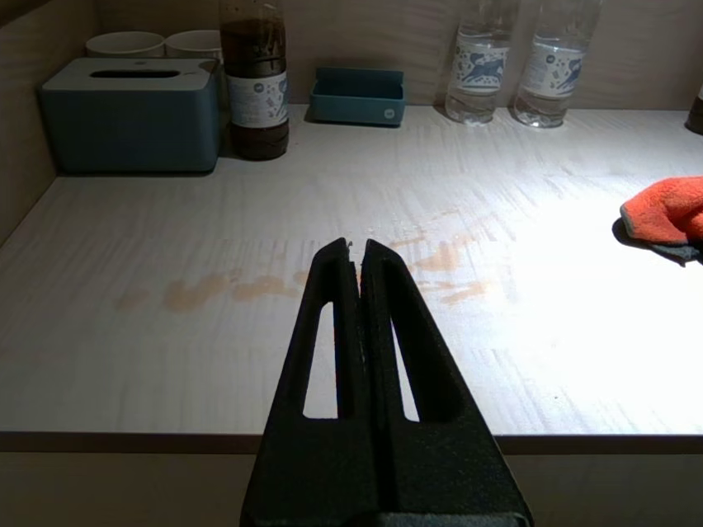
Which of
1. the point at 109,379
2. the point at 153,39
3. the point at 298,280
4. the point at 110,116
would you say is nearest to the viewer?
the point at 109,379

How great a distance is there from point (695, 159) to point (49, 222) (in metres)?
0.69

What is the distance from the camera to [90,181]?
0.53 meters

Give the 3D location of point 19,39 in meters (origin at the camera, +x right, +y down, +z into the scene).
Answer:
(-0.293, -0.198, 0.454)

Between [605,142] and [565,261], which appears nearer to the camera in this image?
[565,261]

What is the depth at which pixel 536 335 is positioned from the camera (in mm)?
390

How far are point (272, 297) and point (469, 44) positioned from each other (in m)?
0.42

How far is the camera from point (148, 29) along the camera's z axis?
645 millimetres

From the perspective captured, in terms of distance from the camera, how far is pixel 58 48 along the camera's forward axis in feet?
1.72

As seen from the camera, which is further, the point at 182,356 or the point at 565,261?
the point at 565,261

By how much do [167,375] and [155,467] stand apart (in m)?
0.06

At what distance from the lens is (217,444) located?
31.0 centimetres

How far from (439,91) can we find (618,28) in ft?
0.74

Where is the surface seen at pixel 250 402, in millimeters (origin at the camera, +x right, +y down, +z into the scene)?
(-63, 85, 325)

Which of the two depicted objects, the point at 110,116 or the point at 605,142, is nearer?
the point at 110,116

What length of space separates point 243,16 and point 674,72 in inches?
22.68

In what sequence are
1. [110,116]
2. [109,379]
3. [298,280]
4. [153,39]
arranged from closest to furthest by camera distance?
[109,379] → [298,280] → [110,116] → [153,39]

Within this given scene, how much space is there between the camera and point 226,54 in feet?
1.71

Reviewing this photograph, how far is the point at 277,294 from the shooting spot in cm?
40.6

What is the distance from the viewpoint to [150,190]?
0.52 metres

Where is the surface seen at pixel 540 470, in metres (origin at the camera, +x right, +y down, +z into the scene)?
(0.117, 0.129, 0.341)

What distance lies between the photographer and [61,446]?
0.995 feet

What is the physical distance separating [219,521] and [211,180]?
32.3 centimetres
